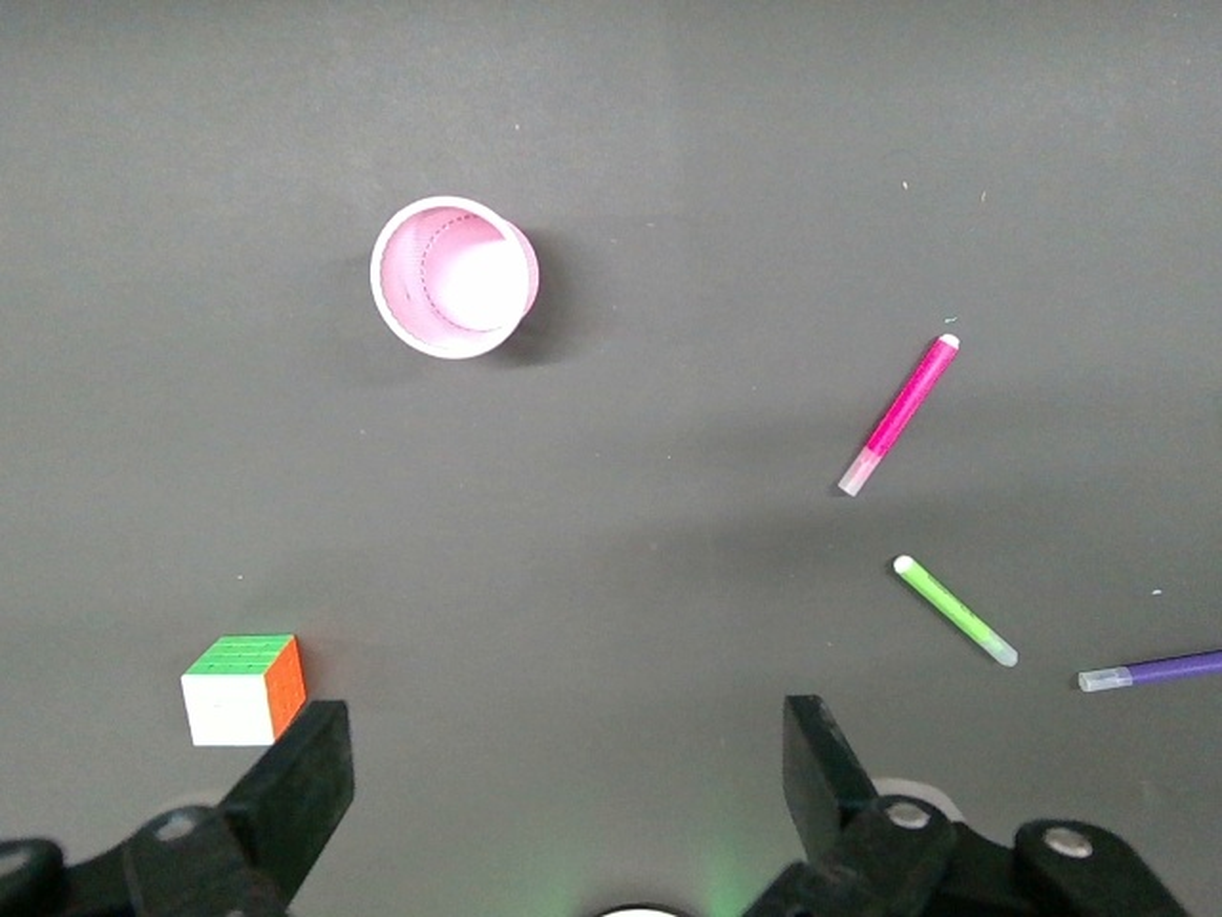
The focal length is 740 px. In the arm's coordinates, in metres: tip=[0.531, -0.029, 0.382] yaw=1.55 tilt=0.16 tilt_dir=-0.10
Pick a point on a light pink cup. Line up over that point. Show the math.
Light pink cup: at (451, 266)
Where the gripper would land: (608, 423)
Error right in the picture ≈ -0.103 m
Error up in the picture ≈ 0.112 m
Picture right, in the arm's axes = (cos(yaw), sin(yaw)) = (cos(1.55), sin(1.55)) = (0.021, 1.000)
Picture up, in the arm's axes = (-sin(yaw), cos(yaw)) = (-1.000, 0.021)
Move = error right × picture right + error up × picture up = -0.103 × (0.021, 1.000) + 0.112 × (-1.000, 0.021) = (-0.114, -0.101) m
New position = tip + move = (0.531, -0.029) + (-0.114, -0.101) = (0.417, -0.130) m
Length of the move = √((-0.114)² + (-0.101)²) = 0.152 m
Lined up to begin with (within 0.02 m)? 0.152 ≥ 0.02, so no
